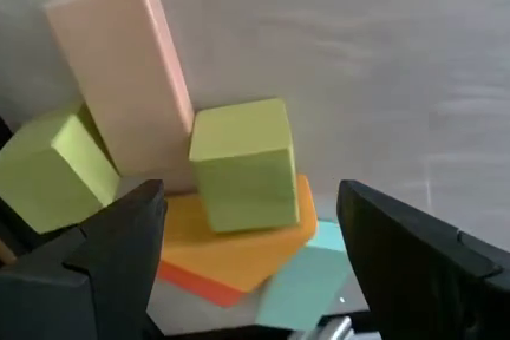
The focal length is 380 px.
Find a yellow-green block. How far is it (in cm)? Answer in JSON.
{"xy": [51, 174], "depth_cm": 11.8}
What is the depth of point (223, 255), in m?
0.133
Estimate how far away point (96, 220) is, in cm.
7.8
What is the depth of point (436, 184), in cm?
15.3
